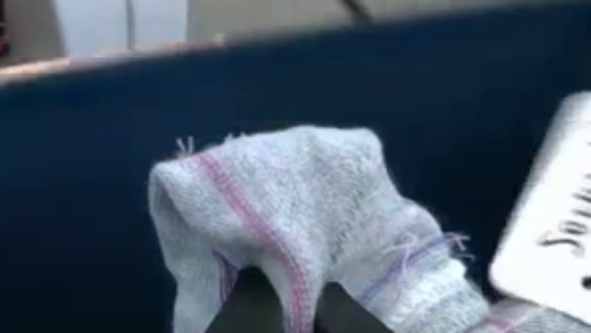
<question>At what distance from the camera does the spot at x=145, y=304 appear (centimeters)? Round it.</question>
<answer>20 centimeters.</answer>
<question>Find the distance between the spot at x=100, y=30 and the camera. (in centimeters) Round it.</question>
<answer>174 centimeters.</answer>
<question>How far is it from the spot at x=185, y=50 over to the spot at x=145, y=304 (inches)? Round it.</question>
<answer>3 inches.</answer>
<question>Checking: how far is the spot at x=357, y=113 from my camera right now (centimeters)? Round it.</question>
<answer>19 centimeters.</answer>
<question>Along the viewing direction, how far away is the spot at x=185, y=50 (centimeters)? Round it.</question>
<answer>16 centimeters.</answer>
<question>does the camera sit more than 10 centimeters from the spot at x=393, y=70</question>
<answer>Yes.</answer>
